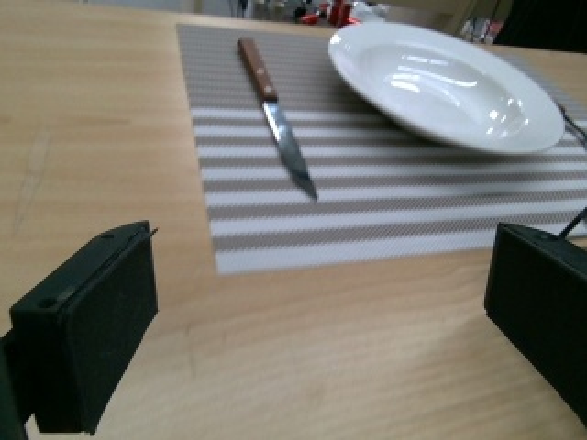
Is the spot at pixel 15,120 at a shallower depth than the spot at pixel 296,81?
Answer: yes
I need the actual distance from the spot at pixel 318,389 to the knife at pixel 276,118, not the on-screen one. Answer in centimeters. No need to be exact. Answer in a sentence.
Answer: The segment joining the spot at pixel 318,389 and the knife at pixel 276,118 has a length of 21 centimeters.
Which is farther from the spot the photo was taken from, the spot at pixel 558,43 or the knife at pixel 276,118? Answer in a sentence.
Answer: Of the spot at pixel 558,43 and the knife at pixel 276,118, the one farther from the camera is the spot at pixel 558,43.
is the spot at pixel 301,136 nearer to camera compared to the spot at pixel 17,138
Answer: no
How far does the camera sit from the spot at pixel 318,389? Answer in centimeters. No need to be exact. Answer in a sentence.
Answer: The estimated depth of the spot at pixel 318,389 from the camera is 18 centimeters.
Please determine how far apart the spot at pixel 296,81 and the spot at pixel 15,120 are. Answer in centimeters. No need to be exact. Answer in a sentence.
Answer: As the crow flies, the spot at pixel 296,81 to the spot at pixel 15,120 is 22 centimeters.
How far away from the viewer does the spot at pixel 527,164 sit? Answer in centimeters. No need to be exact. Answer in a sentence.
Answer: As far as I can tell, the spot at pixel 527,164 is 35 centimeters from the camera.
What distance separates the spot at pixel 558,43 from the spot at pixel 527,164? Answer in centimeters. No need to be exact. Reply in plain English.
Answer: Straight-line distance, the spot at pixel 558,43 to the spot at pixel 527,164: 131 centimeters.
